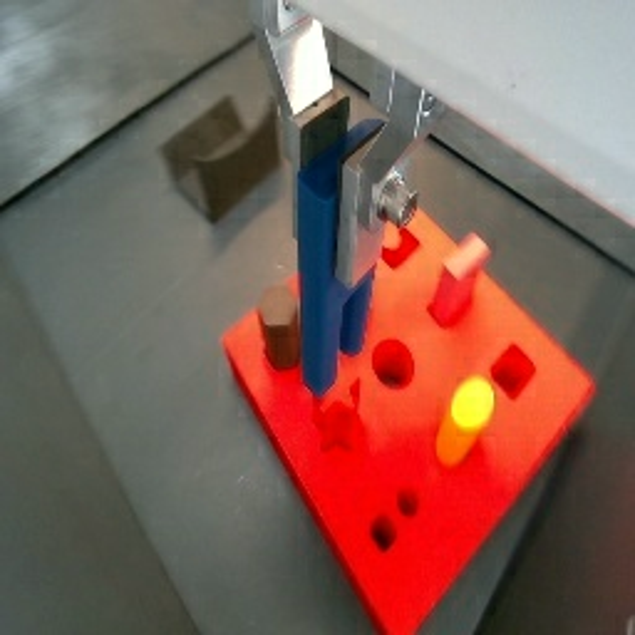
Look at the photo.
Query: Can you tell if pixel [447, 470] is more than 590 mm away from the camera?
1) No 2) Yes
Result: 1
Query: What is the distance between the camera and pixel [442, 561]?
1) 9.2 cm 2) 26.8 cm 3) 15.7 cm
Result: 2
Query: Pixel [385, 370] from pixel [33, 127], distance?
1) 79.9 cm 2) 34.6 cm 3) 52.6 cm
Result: 3
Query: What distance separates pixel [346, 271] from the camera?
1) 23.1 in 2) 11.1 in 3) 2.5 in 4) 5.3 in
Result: 4
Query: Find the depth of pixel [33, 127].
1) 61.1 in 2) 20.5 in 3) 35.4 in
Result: 2
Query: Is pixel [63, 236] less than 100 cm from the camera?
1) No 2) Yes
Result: 2
